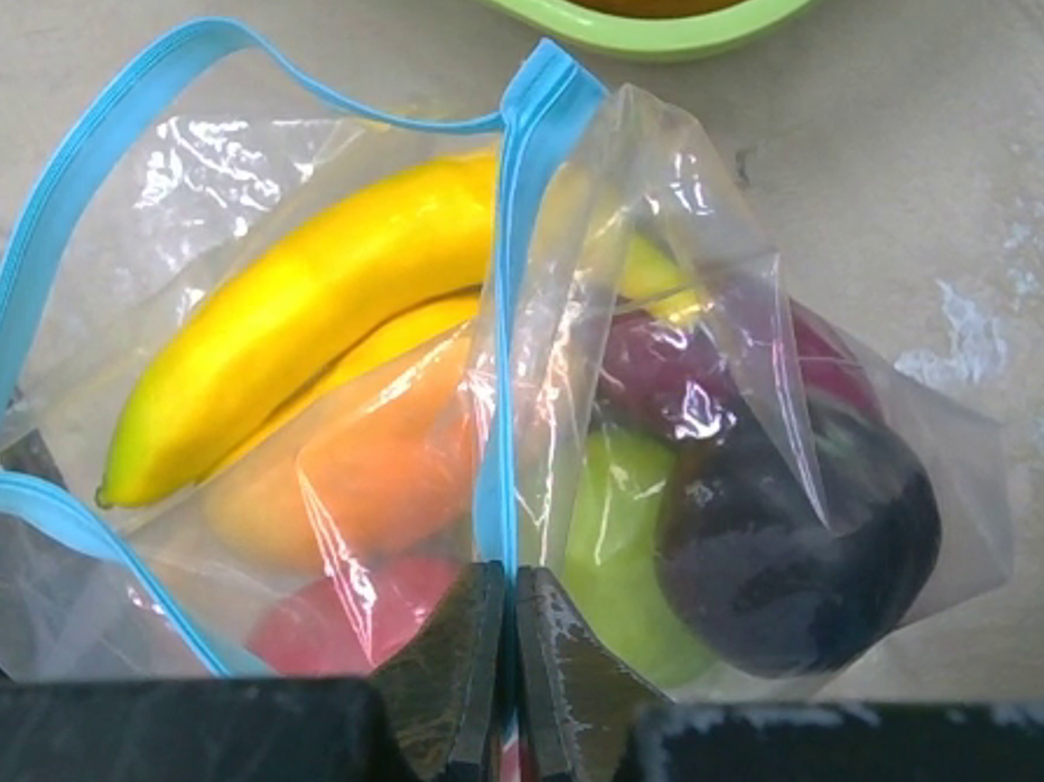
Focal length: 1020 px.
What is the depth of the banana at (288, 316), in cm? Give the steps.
Real span ~ 3.5 cm
Endpoints: (250, 262), (326, 369)
Apparent span = sqrt((326 - 250)**2 + (369 - 262)**2) = 131 px
Depth = focal length * real span / apparent span = 1020 * 3.5 / 131 = 27.3 cm
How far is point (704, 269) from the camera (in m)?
0.208
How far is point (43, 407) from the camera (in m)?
0.359
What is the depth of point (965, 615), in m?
0.307
